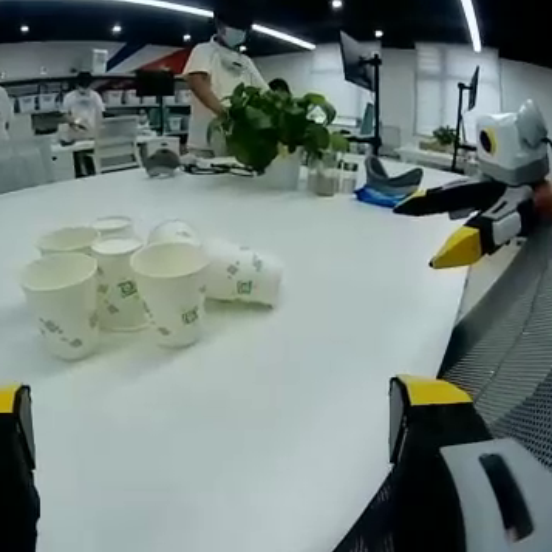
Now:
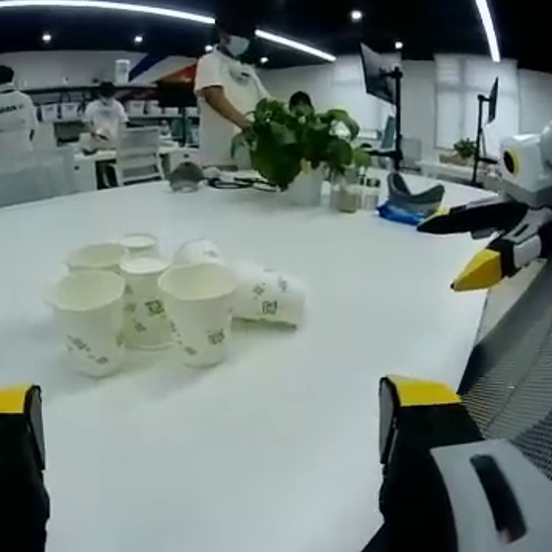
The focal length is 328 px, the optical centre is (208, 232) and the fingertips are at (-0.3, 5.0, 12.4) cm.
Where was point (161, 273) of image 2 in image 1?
[132, 253]
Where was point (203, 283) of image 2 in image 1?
[174, 261]
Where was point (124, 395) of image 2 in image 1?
[99, 377]
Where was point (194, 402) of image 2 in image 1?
[168, 383]
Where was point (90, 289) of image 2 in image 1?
[61, 271]
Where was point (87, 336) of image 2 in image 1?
[59, 318]
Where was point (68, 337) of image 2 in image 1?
[40, 320]
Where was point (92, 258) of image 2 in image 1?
[64, 242]
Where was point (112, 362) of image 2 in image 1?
[86, 344]
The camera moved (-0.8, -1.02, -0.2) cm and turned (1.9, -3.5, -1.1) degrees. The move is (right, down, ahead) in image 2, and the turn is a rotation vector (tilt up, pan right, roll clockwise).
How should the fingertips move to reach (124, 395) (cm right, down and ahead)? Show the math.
In image 1: (99, 377)
Lens distortion: too large to triangulate
Depth by eye: about 25.8 cm
Right of the camera: about -7.4 cm
Down from the camera: about 14.4 cm
Offset = (right, down, depth) - fingertips = (-7.4, 14.4, 25.8) - (-0.3, 5.0, 12.4) = (-7.1, 9.4, 13.4) cm
Between the fingers? no
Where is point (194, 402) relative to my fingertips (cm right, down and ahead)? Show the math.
In image 1: (168, 383)
Lens distortion: too large to triangulate
Depth by eye: about 25.2 cm
Right of the camera: about -1.2 cm
Down from the camera: about 14.5 cm
Offset = (right, down, depth) - fingertips = (-1.2, 14.5, 25.2) - (-0.3, 5.0, 12.4) = (-0.9, 9.5, 12.8) cm
Between the fingers? no
